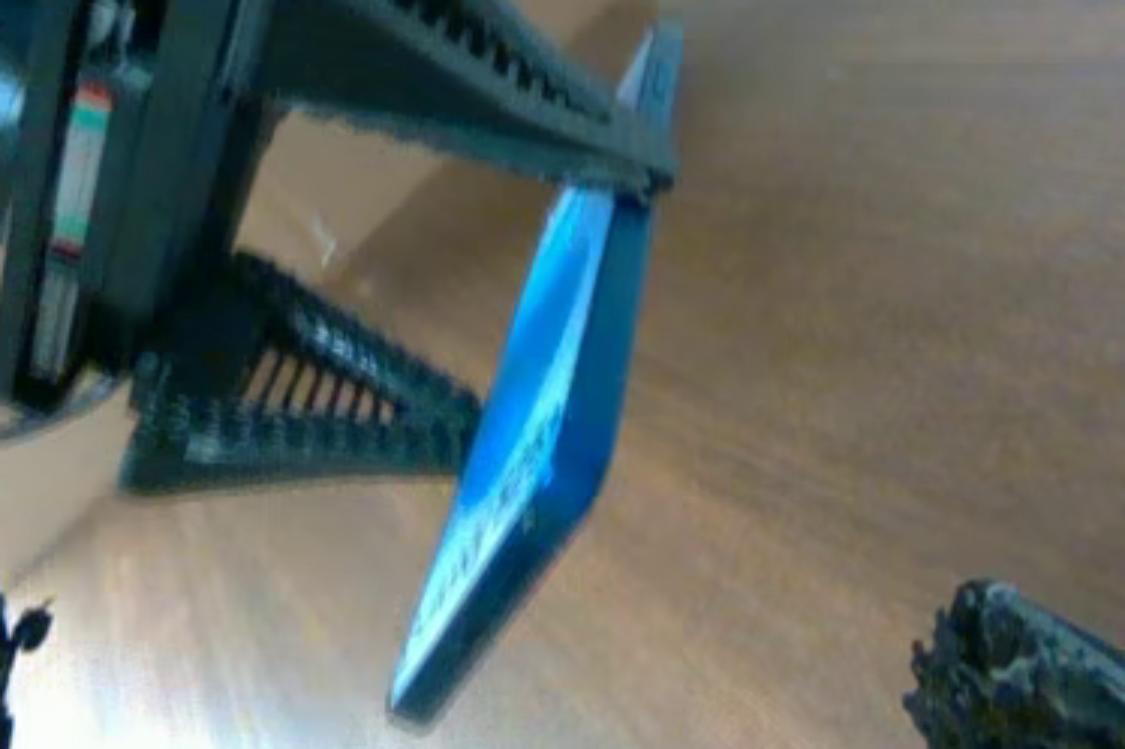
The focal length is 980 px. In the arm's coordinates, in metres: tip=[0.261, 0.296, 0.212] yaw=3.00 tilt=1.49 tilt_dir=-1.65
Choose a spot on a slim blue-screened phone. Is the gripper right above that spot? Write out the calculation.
Slim blue-screened phone: at (554, 407)
Spot straight below the gripper: below the picture
Offset right in the picture: about 0.004 m
Offset up in the picture: about 0.041 m
Picture right, in the arm's axes = (cos(yaw), sin(yaw)) = (cos(3.00), sin(3.00)) = (-0.990, 0.141)
Picture up, in the arm's axes = (-sin(yaw), cos(yaw)) = (-0.141, -0.990)
Move = offset right * picture right + offset up * picture up = 0.004 * (-0.990, 0.141) + 0.041 * (-0.141, -0.990) = (-0.010, -0.040) m
Target = tip + move = (0.261, 0.296) + (-0.010, -0.040) = (0.251, 0.256) m
Distance to move = sqrt((-0.010)^2 + (-0.040)^2) = 0.041 m
Lined up (within 0.02 m)? 0.041 >= 0.02, so no
